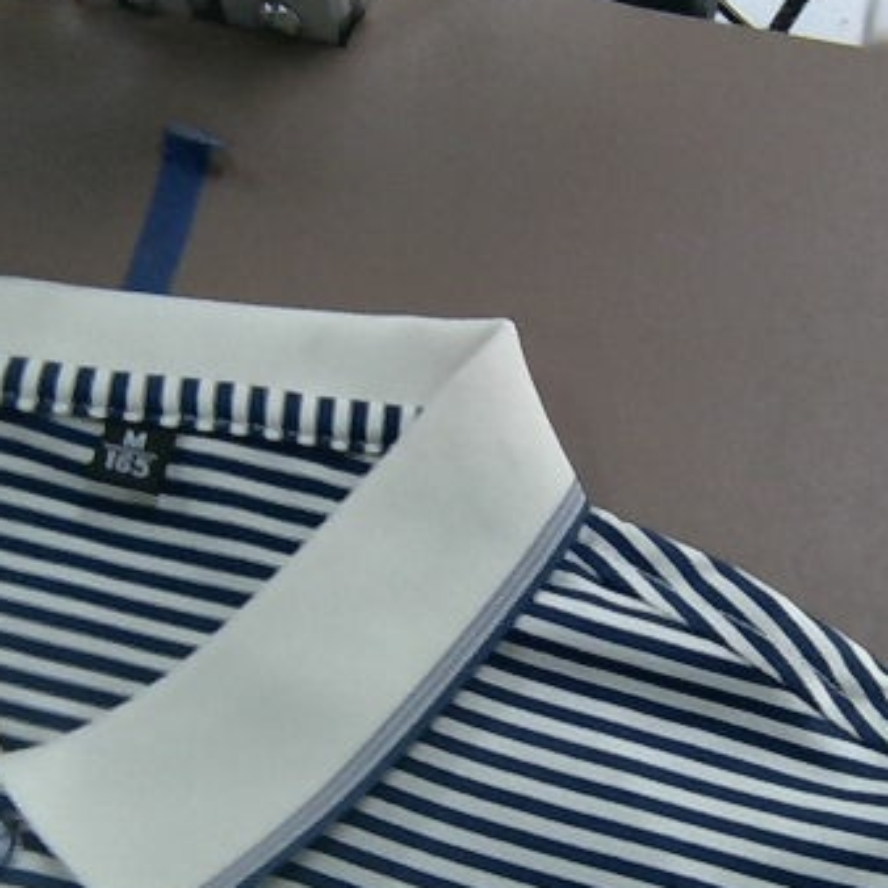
the black size tag located at (135, 453)_width (mm)	14
